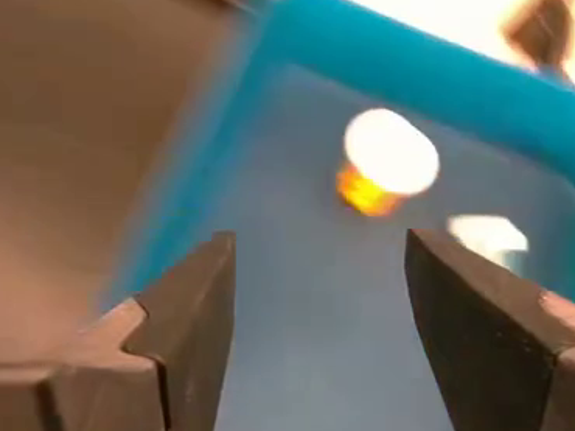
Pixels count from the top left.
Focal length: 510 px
| the white cap at (383, 167) horizontal offset from tool tip | Right 2.8 cm |
| jaw tips to the white cap at (383, 167) forward along the approach axis | 8.7 cm |
